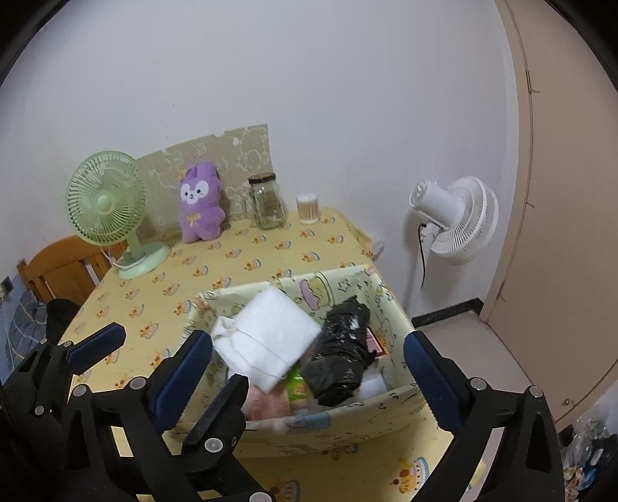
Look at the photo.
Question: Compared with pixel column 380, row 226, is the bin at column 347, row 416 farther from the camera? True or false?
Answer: false

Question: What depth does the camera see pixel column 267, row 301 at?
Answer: 21.8 cm

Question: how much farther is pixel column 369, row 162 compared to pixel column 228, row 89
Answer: 17.2 cm

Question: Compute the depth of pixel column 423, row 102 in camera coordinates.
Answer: 57.0 cm

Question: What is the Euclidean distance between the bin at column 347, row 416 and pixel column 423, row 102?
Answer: 84.3 cm

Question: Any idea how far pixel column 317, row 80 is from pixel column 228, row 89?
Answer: 25.0 cm

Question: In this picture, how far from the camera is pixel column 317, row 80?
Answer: 52.0 cm

